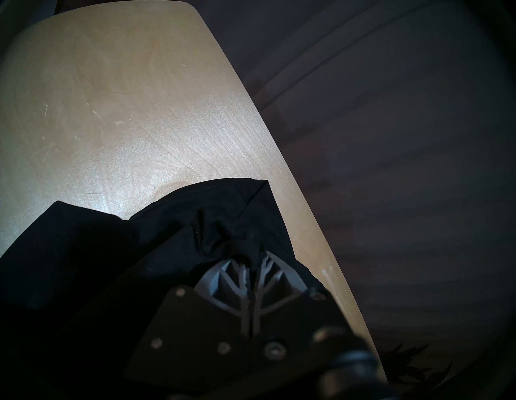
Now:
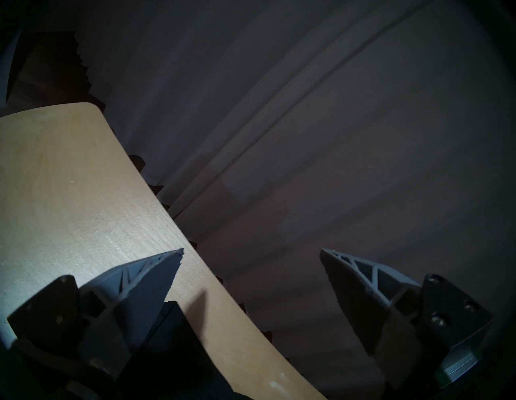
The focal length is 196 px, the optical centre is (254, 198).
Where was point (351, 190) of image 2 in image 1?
[407, 133]
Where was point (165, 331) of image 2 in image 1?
[259, 200]
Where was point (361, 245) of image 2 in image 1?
[402, 190]
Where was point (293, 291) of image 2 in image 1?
[325, 223]
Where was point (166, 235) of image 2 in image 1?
[257, 128]
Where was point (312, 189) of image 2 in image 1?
[368, 125]
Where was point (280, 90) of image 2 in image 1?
[352, 18]
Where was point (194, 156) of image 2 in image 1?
[249, 77]
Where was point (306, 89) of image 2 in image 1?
[379, 22]
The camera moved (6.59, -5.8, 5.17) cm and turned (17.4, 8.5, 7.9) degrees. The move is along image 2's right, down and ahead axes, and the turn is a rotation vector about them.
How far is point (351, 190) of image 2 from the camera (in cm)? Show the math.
In image 1: (407, 133)
Lens distortion: too large to triangulate
Depth by eye ≈ 67.0 cm
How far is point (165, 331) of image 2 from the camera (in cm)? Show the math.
In image 1: (259, 200)
Lens distortion: too large to triangulate
Depth by eye ≈ 17.8 cm
